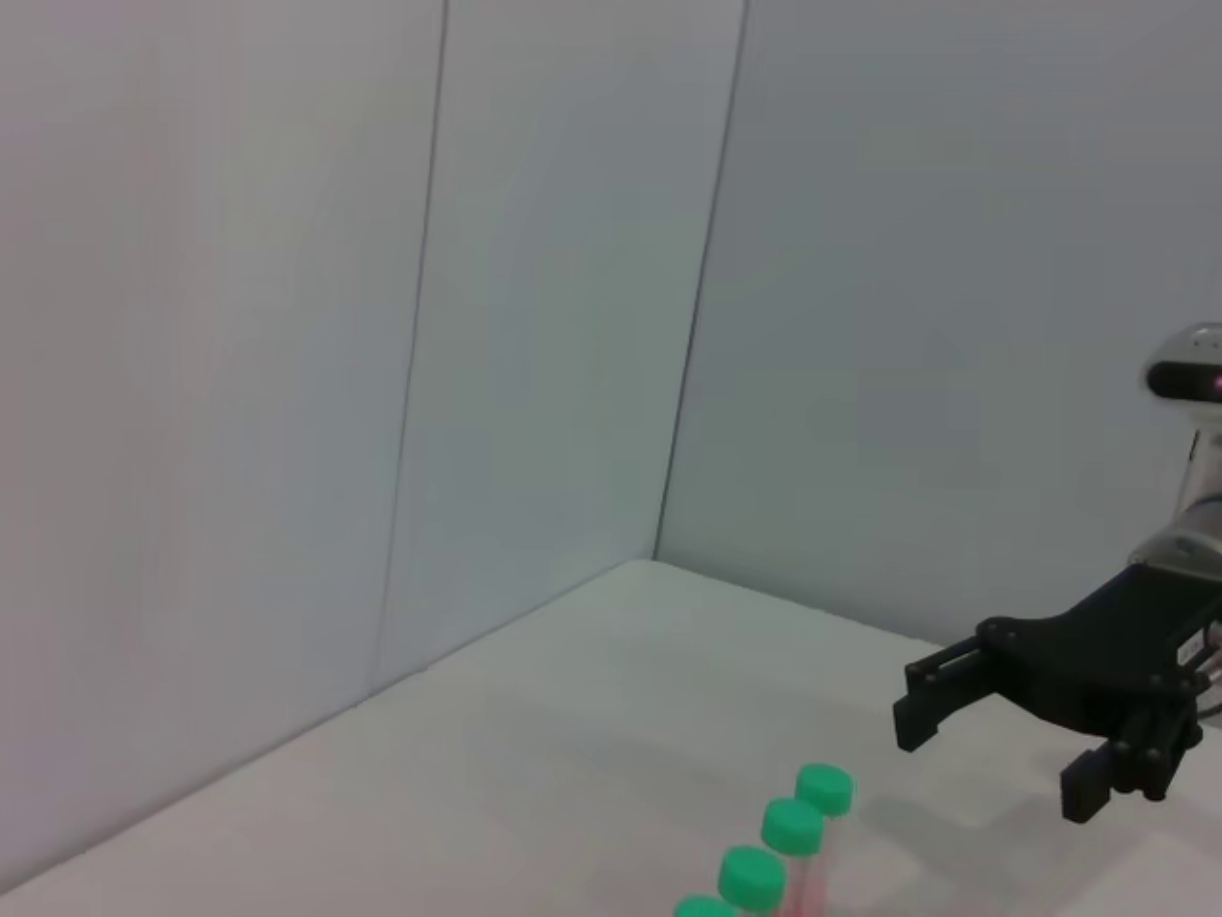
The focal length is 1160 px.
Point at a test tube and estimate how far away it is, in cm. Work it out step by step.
Pixel: (753, 874)
Edges: (718, 881), (783, 881)
Size in the image = 783 − 718 = 65 px
Real size ≈ 2.0 cm
Depth = focal length × real size ÷ size in the image = 1160 × 2.0 ÷ 65 = 35.7 cm
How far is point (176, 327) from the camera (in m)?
0.49
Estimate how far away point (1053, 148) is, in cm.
84.3
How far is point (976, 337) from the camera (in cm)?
88.5
